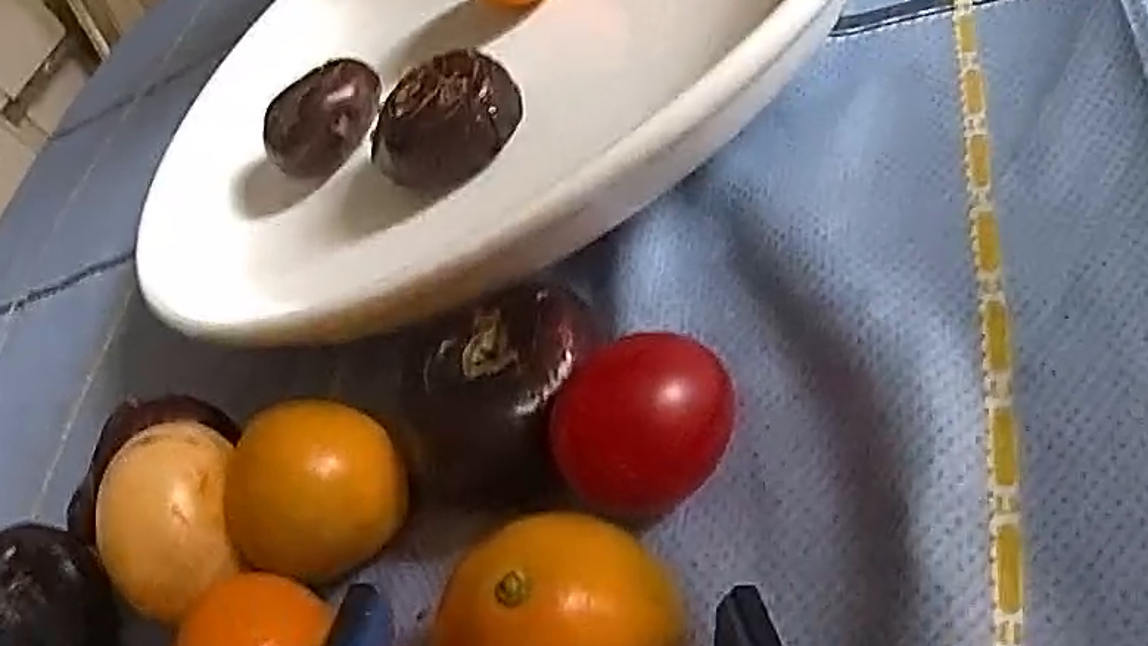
Prompt: If the two objects were actually the same size, which would look bigger in the image, the red tomato at x=644, y=410 or the dark fruit at x=448, y=118? Answer in JSON.
Response: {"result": "the red tomato"}

Prompt: Which one, the dark fruit at x=448, y=118 or the red tomato at x=644, y=410, is not the rightmost of the two? Answer in JSON.
Response: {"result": "the dark fruit"}

Prompt: If a pointer landed on the red tomato at x=644, y=410 when it was meant for the dark fruit at x=448, y=118, which direction would correct it, right or left? Answer in JSON.
Response: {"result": "left"}

